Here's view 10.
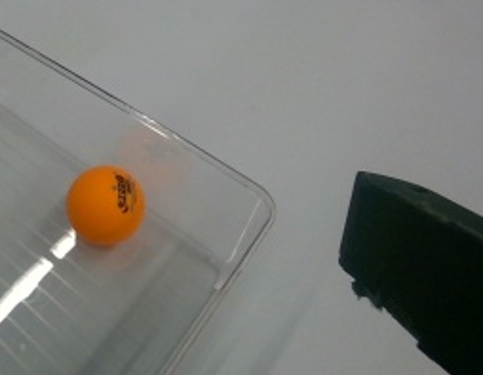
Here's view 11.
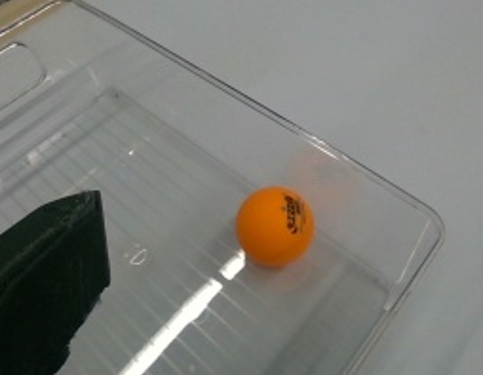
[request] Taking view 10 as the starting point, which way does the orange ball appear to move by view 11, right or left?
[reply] right
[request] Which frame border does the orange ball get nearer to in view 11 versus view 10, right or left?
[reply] right
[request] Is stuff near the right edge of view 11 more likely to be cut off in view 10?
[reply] no
